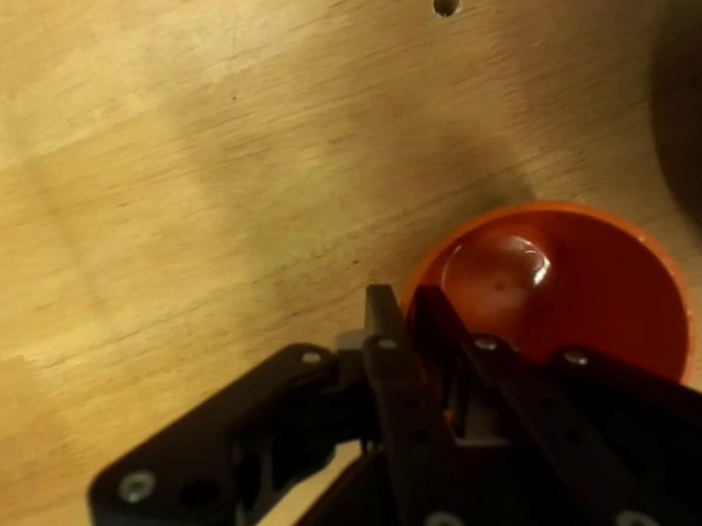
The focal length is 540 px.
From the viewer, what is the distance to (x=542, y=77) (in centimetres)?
21.9

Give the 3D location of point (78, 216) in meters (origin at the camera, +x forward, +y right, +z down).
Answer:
(0.225, -0.118, -0.020)

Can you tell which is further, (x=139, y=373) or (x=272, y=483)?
(x=139, y=373)

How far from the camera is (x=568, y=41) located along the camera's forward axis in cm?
21.7

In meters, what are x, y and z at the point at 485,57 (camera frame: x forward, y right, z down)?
(0.218, 0.053, -0.082)

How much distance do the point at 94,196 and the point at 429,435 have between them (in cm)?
19.1

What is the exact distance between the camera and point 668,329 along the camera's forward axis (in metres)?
0.18

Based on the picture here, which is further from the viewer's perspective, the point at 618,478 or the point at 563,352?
the point at 563,352

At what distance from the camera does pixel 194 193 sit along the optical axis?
0.22m

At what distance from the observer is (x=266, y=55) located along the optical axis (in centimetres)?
21.6

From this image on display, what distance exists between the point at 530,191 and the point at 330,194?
8.2 centimetres

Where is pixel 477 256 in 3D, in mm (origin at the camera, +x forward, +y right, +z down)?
(227, 52, -3)

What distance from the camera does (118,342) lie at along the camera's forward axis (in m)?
0.23

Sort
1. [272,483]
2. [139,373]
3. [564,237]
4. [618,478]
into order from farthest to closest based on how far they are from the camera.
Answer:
[139,373] > [564,237] > [272,483] > [618,478]

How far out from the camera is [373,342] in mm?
130

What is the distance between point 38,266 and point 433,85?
18.7cm

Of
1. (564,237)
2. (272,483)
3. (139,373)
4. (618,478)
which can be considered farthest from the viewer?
(139,373)

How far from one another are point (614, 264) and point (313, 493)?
13.5cm

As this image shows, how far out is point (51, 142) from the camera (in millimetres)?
220

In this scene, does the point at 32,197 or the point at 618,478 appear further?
the point at 32,197

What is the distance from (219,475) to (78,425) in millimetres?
193

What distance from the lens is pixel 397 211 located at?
0.746ft
